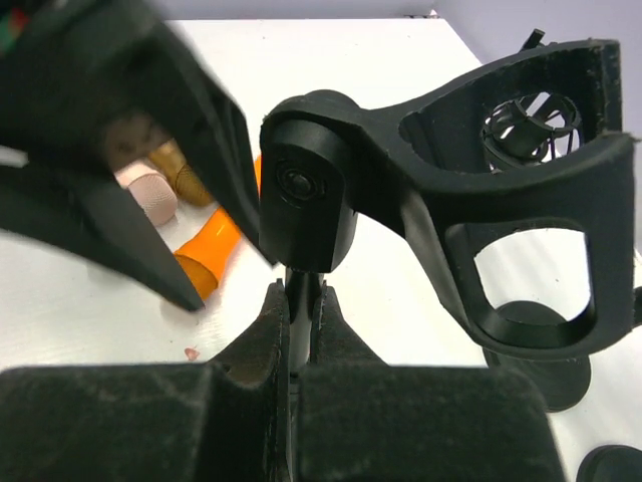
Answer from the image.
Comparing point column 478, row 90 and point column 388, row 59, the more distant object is point column 388, row 59.
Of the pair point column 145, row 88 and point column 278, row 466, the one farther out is point column 145, row 88.
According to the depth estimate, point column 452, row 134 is 9 centimeters from the camera.
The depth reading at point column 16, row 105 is 11 centimeters.
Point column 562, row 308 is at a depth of 44 centimeters.
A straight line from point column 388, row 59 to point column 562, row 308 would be 44 centimeters long.
